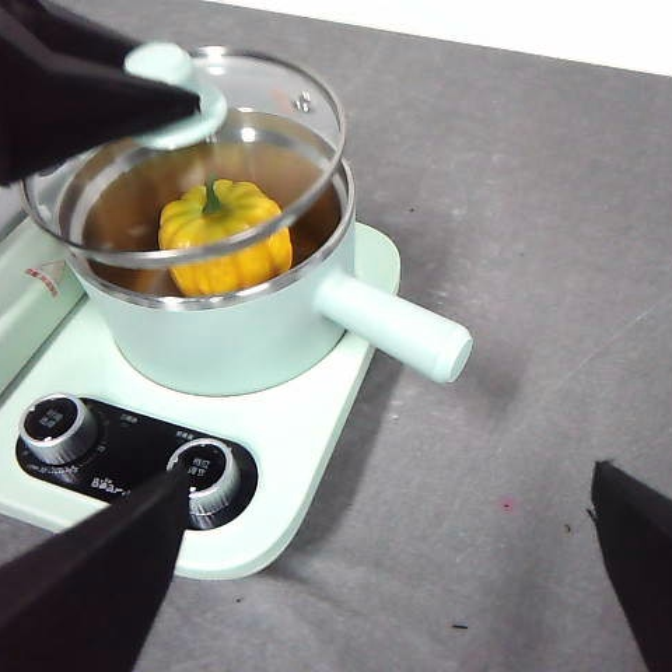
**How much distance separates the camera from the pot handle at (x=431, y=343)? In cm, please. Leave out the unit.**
30.8

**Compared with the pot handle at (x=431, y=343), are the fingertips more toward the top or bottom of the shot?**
bottom

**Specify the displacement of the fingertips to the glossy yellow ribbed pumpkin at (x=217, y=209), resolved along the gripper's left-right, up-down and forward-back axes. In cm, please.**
left by 10.4, up by 0.4, forward by 28.1

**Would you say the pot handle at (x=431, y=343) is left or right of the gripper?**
right

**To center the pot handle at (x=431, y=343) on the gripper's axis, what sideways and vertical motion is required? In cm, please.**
right by 2.0, down by 4.4

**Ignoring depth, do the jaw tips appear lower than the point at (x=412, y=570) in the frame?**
no

